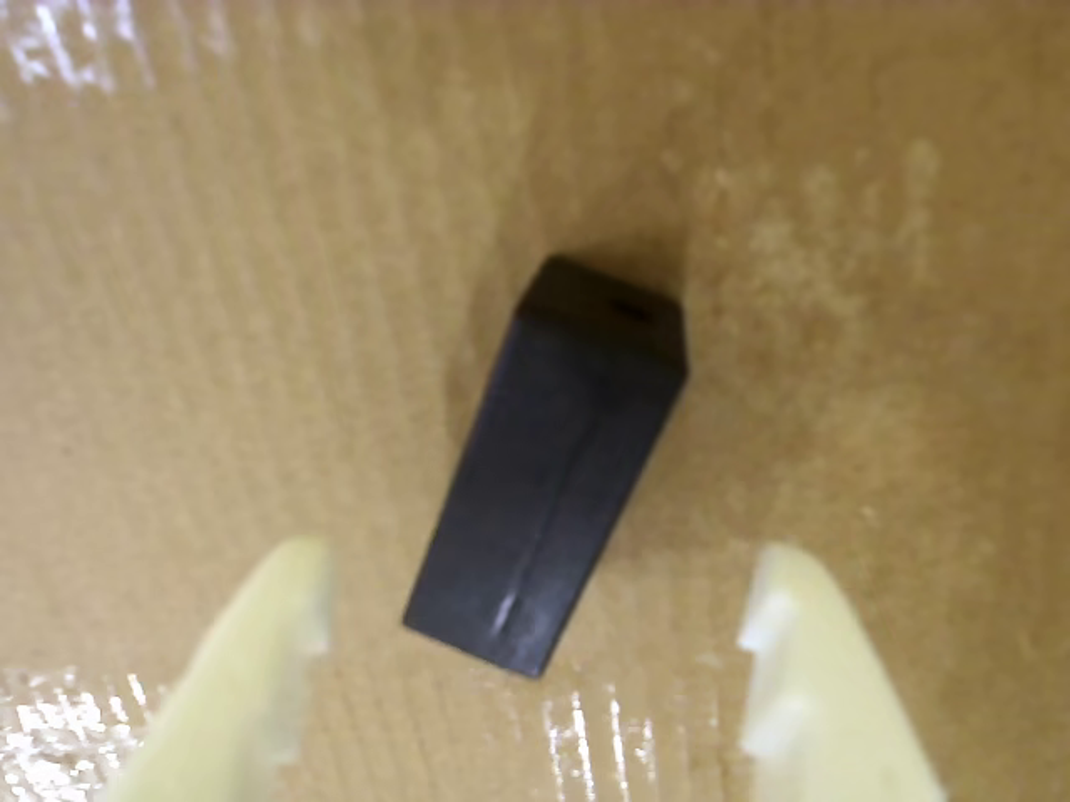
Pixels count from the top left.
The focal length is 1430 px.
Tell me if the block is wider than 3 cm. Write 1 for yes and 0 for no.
0
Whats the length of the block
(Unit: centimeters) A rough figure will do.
4 cm
